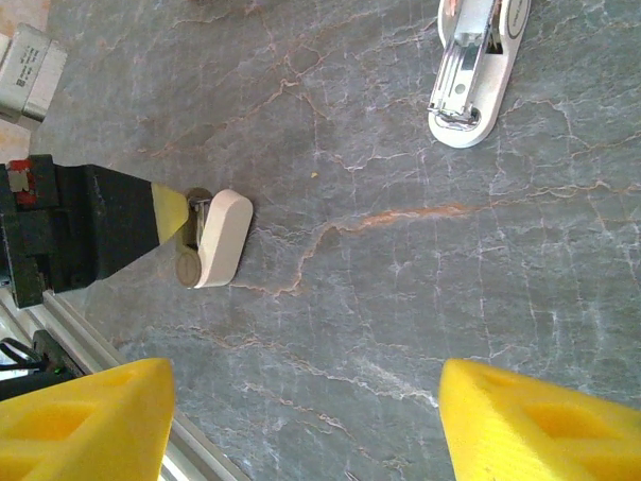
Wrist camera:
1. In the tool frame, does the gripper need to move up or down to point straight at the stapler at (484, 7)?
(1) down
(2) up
(2)
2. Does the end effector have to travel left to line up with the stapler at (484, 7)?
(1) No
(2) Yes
(1)
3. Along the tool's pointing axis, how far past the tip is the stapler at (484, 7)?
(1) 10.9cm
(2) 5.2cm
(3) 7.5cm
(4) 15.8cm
(1)
